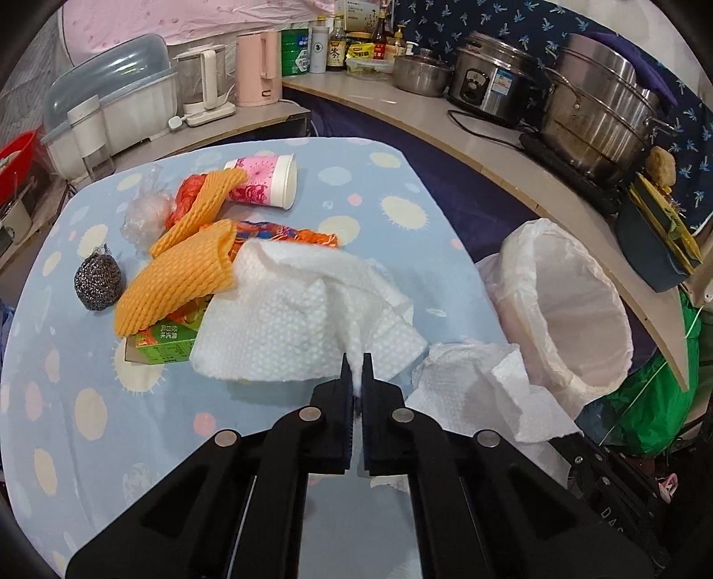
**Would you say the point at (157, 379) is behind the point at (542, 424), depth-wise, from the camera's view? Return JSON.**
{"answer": true}

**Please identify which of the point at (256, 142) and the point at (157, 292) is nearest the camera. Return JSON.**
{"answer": "point at (157, 292)"}

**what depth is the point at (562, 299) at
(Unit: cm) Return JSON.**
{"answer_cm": 37.1}

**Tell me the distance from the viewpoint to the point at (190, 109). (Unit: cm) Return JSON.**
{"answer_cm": 51.8}

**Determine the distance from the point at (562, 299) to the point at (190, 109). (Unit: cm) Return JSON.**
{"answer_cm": 95.6}

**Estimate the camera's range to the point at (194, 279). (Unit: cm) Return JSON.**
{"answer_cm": 16.2}

